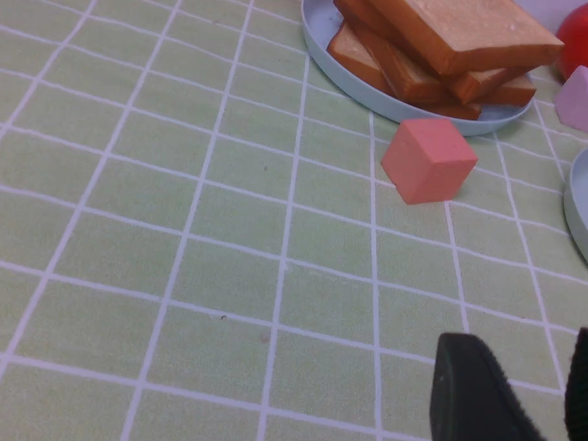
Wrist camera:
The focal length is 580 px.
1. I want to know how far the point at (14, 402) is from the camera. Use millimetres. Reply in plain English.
The depth of the point at (14, 402) is 209 millimetres.
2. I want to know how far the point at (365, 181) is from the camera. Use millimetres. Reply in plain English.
The depth of the point at (365, 181) is 361 millimetres.
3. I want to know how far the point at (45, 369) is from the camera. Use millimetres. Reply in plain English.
The depth of the point at (45, 369) is 221 millimetres.
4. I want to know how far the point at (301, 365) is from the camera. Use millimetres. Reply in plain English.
The depth of the point at (301, 365) is 253 millimetres.
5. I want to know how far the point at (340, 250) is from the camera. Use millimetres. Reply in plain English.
The depth of the point at (340, 250) is 313 millimetres.
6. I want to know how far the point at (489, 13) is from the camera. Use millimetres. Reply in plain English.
The depth of the point at (489, 13) is 401 millimetres.
